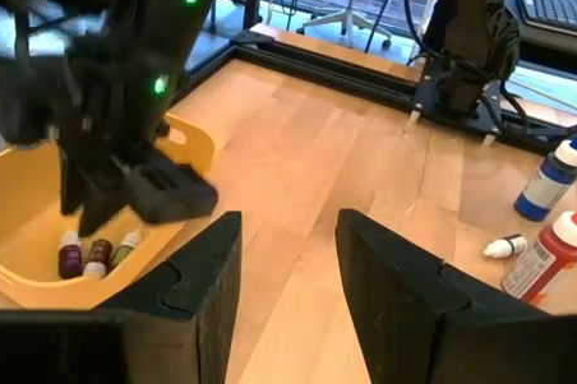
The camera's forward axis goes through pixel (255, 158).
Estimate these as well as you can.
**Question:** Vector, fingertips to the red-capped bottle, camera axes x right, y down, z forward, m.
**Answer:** (0.238, 0.059, 0.227)

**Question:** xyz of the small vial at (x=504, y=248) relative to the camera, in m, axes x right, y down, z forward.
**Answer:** (0.251, 0.091, 0.412)

